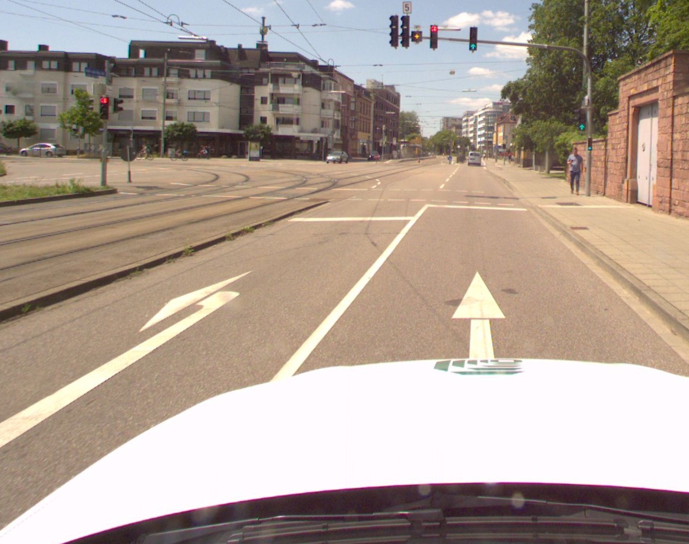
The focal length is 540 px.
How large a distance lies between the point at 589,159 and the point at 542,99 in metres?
11.5

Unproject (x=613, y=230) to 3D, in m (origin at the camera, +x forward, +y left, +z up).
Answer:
(8.94, -4.76, 0.63)

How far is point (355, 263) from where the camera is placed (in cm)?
758

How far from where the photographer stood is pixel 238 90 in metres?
77.5

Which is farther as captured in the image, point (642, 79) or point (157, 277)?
point (642, 79)

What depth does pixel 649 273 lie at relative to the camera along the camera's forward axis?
224 inches

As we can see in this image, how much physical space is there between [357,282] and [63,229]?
705 cm

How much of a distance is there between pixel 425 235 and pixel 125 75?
75317 mm

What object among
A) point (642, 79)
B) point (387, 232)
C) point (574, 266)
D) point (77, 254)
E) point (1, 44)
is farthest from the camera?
point (1, 44)

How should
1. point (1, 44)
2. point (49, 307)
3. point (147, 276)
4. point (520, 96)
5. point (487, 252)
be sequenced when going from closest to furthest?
1. point (49, 307)
2. point (147, 276)
3. point (487, 252)
4. point (520, 96)
5. point (1, 44)

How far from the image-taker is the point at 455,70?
43508mm

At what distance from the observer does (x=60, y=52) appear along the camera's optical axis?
236 ft

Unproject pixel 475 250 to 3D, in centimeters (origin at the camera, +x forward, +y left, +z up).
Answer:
(819, -202, 28)

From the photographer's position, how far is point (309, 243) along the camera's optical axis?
9.27 metres

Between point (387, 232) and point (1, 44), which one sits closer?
point (387, 232)

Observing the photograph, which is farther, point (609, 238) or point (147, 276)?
point (609, 238)

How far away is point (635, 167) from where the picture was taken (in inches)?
571

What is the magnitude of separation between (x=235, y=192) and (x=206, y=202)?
10.8 feet

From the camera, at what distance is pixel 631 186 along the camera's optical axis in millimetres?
14534

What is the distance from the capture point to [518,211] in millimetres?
13564

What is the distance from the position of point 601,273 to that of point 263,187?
17491 mm

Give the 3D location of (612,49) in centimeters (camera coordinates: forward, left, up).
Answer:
(2636, -1486, 1196)

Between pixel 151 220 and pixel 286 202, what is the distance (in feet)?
14.3
